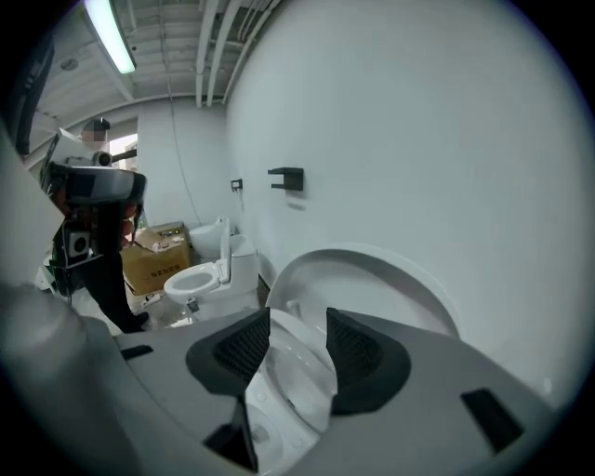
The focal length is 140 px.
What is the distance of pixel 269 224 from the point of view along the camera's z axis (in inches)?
38.45

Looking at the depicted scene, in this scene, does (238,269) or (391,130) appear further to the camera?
(238,269)

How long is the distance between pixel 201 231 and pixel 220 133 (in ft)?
5.358

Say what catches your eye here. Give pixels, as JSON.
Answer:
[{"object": "toilet seat", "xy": [290, 364]}]

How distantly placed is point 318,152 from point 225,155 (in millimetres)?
2225

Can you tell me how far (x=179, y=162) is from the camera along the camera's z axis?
1.657 meters

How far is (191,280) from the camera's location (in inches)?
35.91

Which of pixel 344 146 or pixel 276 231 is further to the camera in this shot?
pixel 276 231

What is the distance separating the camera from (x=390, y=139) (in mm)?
255

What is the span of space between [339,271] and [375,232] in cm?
23.4

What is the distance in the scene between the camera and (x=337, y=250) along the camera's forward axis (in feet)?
0.552

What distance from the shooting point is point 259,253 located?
1.318 meters

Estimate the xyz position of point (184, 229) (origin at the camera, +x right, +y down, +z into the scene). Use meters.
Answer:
(-1.777, -0.169, 1.890)

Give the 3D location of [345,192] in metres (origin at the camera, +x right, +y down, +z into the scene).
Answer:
(0.152, -0.146, 0.412)

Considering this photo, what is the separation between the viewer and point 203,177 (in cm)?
191.4

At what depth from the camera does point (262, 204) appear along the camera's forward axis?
3.305ft

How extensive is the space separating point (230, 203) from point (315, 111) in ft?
7.242

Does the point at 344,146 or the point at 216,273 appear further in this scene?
the point at 216,273
